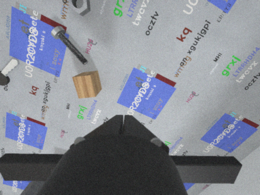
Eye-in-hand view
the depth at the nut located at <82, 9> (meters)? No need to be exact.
Approximately 0.12 m.
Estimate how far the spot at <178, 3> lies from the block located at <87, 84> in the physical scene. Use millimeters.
It's about 136 mm.
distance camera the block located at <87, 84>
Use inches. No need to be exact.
Maybe 5 in.
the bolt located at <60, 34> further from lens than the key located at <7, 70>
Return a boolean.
False
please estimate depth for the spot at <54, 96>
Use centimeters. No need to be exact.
17 cm or so.
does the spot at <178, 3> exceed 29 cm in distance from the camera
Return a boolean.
False
